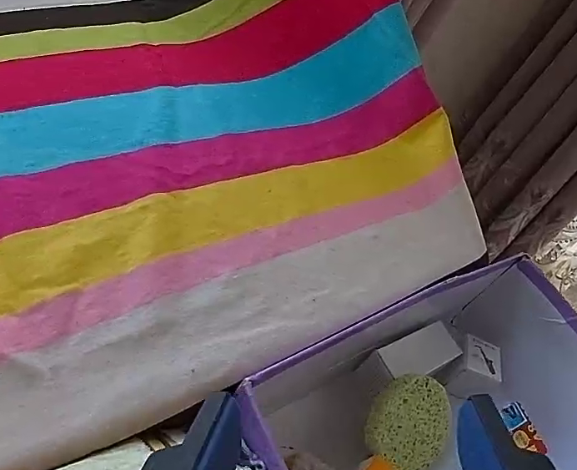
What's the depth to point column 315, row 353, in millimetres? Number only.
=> 267
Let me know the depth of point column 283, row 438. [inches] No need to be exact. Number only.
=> 13
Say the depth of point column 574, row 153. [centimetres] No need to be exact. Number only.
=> 85
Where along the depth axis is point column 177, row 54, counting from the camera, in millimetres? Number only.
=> 414
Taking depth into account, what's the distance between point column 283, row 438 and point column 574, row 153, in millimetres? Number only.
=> 796
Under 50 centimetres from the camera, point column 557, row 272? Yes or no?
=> No
